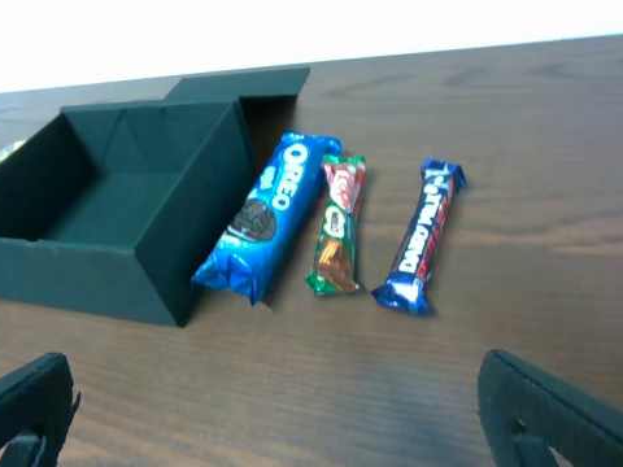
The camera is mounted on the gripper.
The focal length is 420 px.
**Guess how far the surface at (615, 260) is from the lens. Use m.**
Somewhere near 0.28 meters.

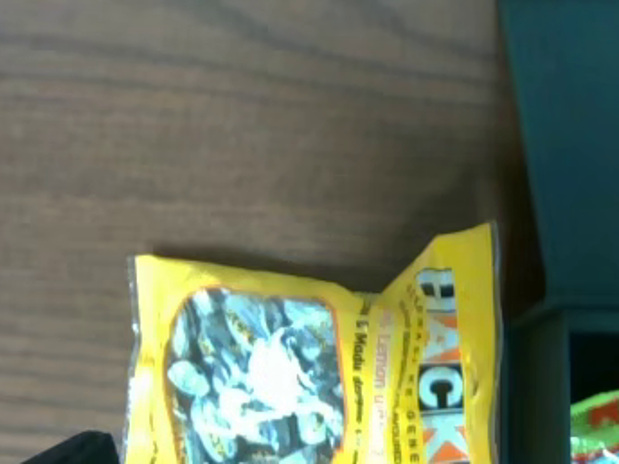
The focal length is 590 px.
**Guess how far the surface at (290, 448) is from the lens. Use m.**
Somewhere near 0.22 meters.

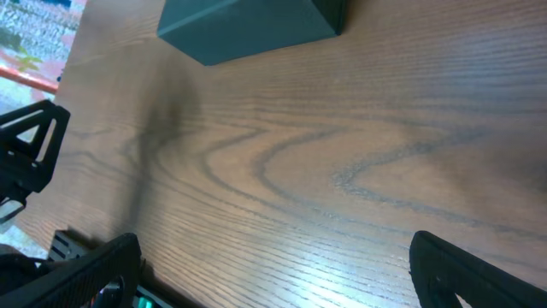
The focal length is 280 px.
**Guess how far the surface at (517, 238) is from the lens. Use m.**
Somewhere near 0.17 meters.

